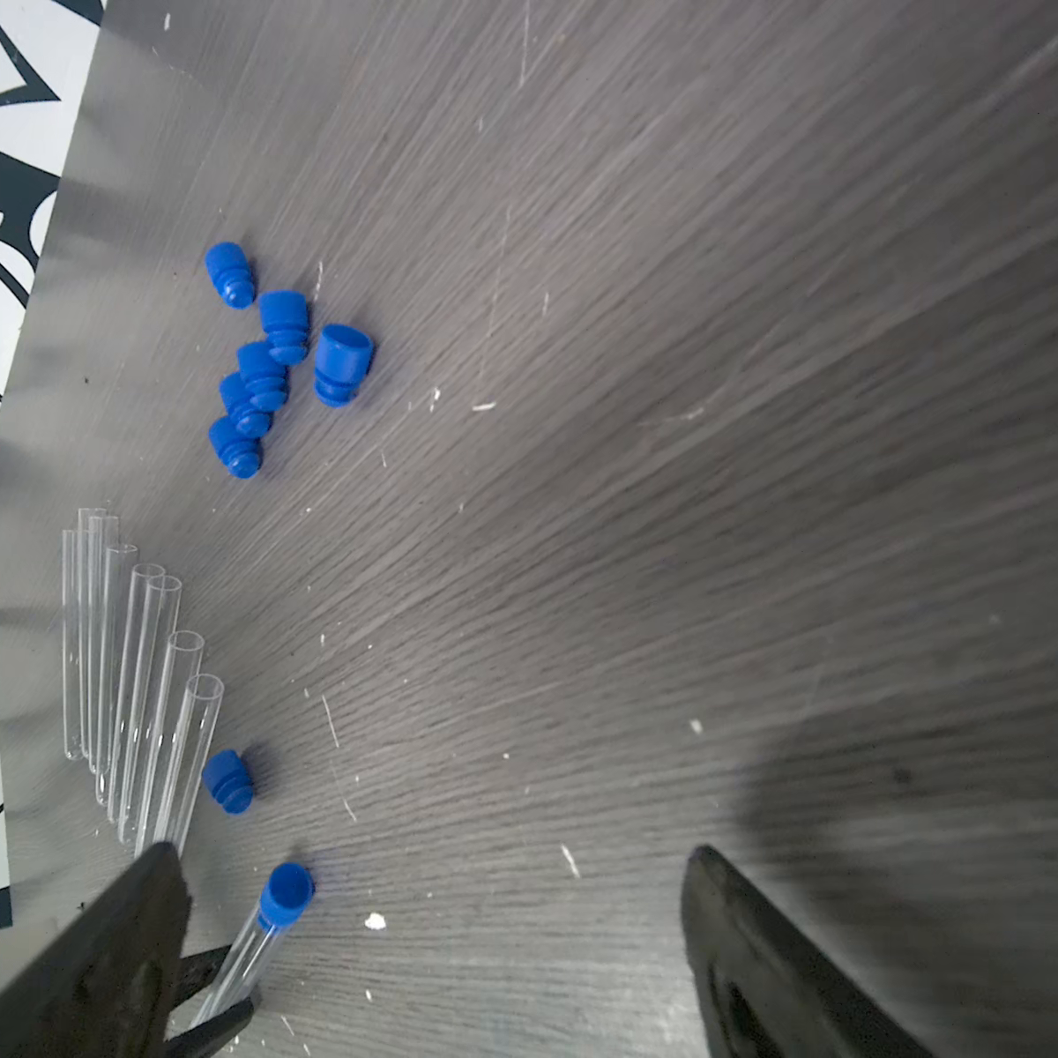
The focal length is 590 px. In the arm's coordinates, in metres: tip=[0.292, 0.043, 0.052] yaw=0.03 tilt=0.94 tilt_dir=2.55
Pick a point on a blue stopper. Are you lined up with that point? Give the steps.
Blue stopper: at (342, 346)
Going straight down, the gripper lands at: (607, 798)
Error right in the picture ≈ -0.076 m
Error up in the picture ≈ 0.102 m
Picture right, in the arm's axes = (cos(yaw), sin(yaw)) = (cos(0.03), sin(0.03)) = (1.000, 0.030)
Picture up, in the arm's axes = (-sin(yaw), cos(yaw)) = (-0.030, 1.000)
Move = error right * picture right + error up * picture up = -0.076 * (1.000, 0.030) + 0.102 * (-0.030, 1.000) = (-0.079, 0.100) m
New position = tip + move = (0.292, 0.043) + (-0.079, 0.100) = (0.213, 0.143) m
Length of the move = sqrt((-0.079)^2 + 0.100^2) = 0.127 m
Lined up (within 0.02 m)? 0.127 >= 0.02, so no
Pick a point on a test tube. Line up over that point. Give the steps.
Test tube: at (289, 887)
Going straight down, the gripper lands at: (607, 798)
Error right in the picture ≈ -0.120 m
Error up in the picture ≈ -0.060 m
Picture right, in the arm's axes = (cos(yaw), sin(yaw)) = (cos(0.03), sin(0.03)) = (1.000, 0.030)
Picture up, in the arm's axes = (-sin(yaw), cos(yaw)) = (-0.030, 1.000)
Move = error right * picture right + error up * picture up = -0.120 * (1.000, 0.030) + (-0.060) * (-0.030, 1.000) = (-0.118, -0.064) m
New position = tip + move = (0.292, 0.043) + (-0.118, -0.064) = (0.174, -0.021) m
Length of the move = sqrt((-0.118)^2 + (-0.064)^2) = 0.134 m
Already lined up (within 0.02 m)? 0.134 >= 0.02, so no
